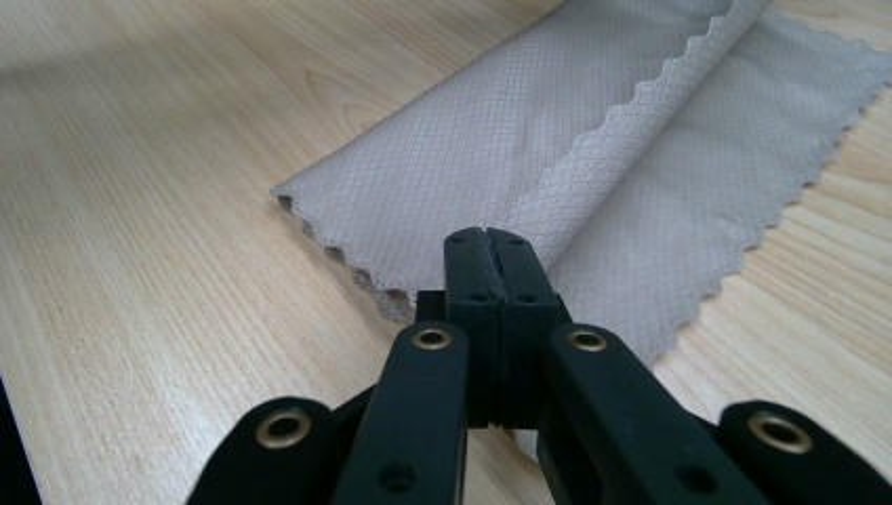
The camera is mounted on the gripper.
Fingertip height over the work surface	2.6 centimeters.
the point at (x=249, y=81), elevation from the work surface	0.0 centimeters.
